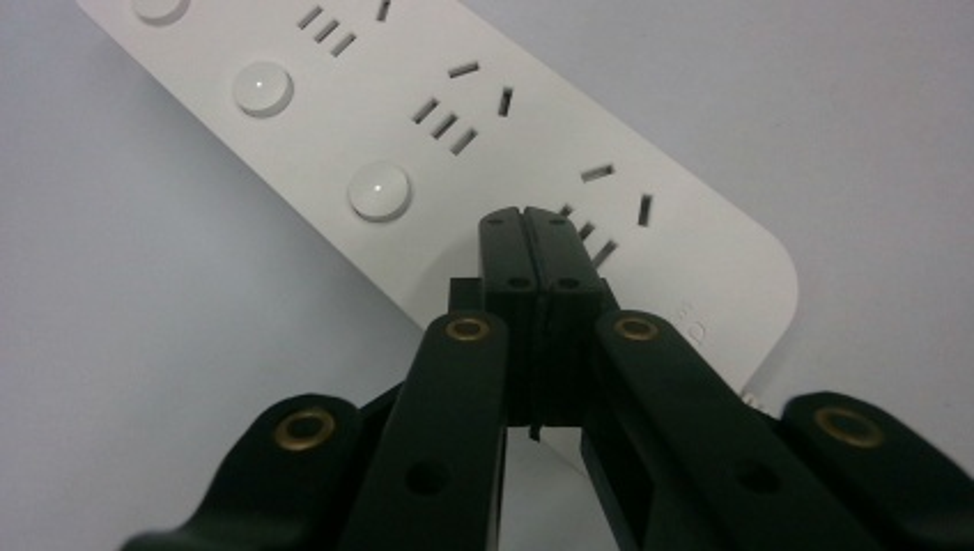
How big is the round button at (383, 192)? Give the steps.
Actual size ~ 1.4 cm
Edge pixels: (348, 192), (410, 192)
Apparent size = 410 - 348 = 62 px
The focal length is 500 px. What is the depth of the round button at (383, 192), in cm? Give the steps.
Distance = focal length * actual size / apparent size = 500 * 1.4 / 62 = 11.3 cm
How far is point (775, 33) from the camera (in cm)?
15.7
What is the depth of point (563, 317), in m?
0.080
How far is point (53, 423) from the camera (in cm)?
14.0
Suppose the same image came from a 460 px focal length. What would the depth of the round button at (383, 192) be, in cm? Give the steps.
Distance = focal length * actual size / apparent size = 460 * 1.4 / 62 = 10.4 cm
